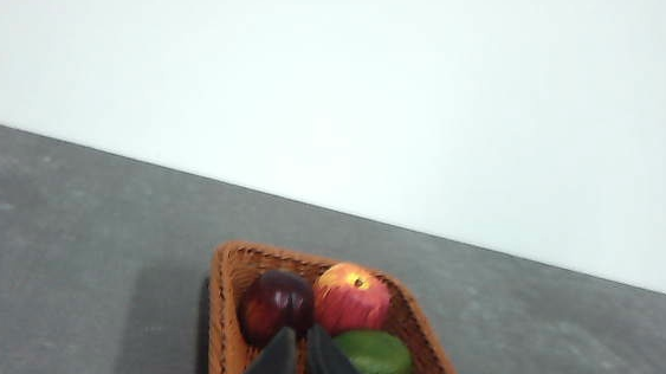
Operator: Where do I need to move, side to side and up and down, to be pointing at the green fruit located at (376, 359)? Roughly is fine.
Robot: 56 mm right, 177 mm down
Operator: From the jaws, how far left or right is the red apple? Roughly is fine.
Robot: 41 mm right
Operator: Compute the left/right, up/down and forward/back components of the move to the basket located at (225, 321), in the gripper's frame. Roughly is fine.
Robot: 56 mm left, 136 mm down, 229 mm forward
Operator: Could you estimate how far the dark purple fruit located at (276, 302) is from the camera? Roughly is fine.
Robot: roughly 432 mm
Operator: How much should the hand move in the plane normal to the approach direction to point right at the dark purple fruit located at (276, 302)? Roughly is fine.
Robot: 22 mm left, 147 mm down
